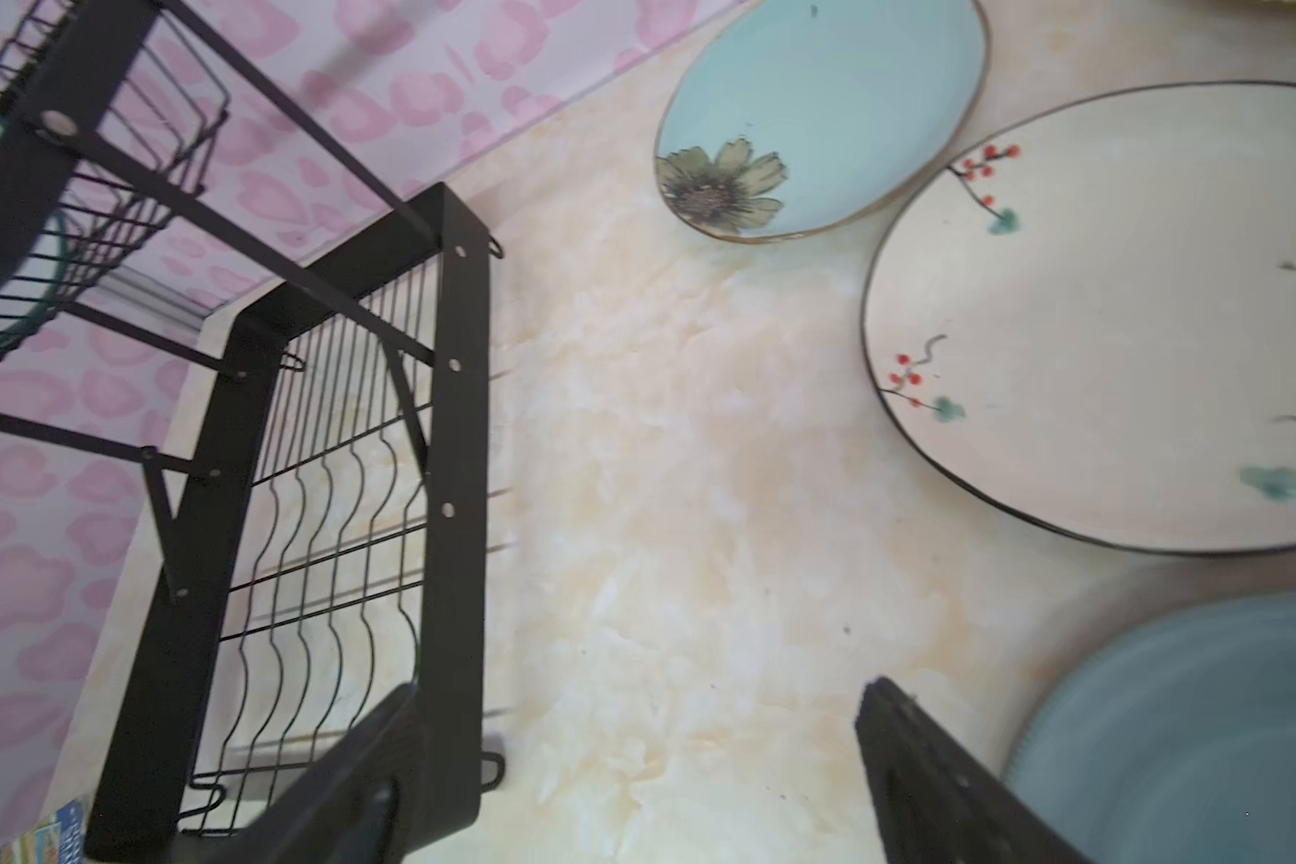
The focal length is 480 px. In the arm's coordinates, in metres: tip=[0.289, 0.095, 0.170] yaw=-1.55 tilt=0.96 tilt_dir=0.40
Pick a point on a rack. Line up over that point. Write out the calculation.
Rack: pixel (317, 580)
Where the gripper would land: (793, 674)
Error right in the image ~ -0.377 m
Error up in the image ~ 0.062 m
Image right, in the arm's axes = (cos(yaw), sin(yaw)) = (cos(-1.55), sin(-1.55)) = (0.021, -1.000)
Image up, in the arm's axes = (-sin(yaw), cos(yaw)) = (1.000, 0.021)
Move = error right * image right + error up * image up = -0.377 * (0.021, -1.000) + 0.062 * (1.000, 0.021) = (0.054, 0.378) m
Goal = tip + move = (0.289, 0.095) + (0.054, 0.378) = (0.343, 0.473) m
Distance to move = sqrt(0.054**2 + 0.378**2) = 0.382 m
Lined up already (within 0.02 m)? 0.382 >= 0.02, so no
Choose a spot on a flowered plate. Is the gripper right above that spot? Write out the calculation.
Flowered plate: pixel (1099, 310)
Where the gripper would land: (793, 674)
Error right in the image ~ 0.154 m
Error up in the image ~ 0.142 m
Image right, in the arm's axes = (cos(yaw), sin(yaw)) = (cos(-1.55), sin(-1.55)) = (0.021, -1.000)
Image up, in the arm's axes = (-sin(yaw), cos(yaw)) = (1.000, 0.021)
Move = error right * image right + error up * image up = 0.154 * (0.021, -1.000) + 0.142 * (1.000, 0.021) = (0.145, -0.151) m
Goal = tip + move = (0.289, 0.095) + (0.145, -0.151) = (0.434, -0.056) m
Distance to move = sqrt(0.145**2 + (-0.151)**2) = 0.209 m
Lined up (within 0.02 m)? 0.209 >= 0.02, so no
